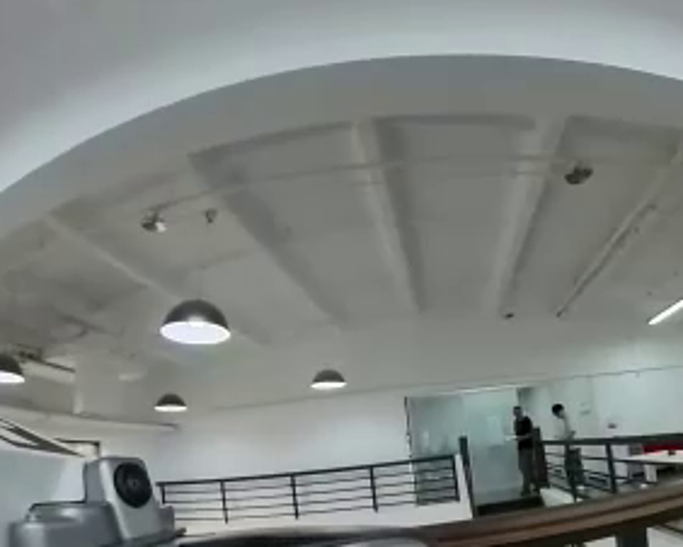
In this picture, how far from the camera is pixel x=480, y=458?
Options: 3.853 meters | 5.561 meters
5.561 meters
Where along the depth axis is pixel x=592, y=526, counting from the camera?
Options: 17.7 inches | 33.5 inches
17.7 inches
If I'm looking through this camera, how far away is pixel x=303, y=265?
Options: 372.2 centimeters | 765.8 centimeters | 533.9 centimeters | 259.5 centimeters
533.9 centimeters
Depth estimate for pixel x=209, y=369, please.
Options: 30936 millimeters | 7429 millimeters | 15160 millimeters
7429 millimeters
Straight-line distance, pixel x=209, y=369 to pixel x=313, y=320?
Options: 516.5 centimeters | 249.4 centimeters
249.4 centimeters
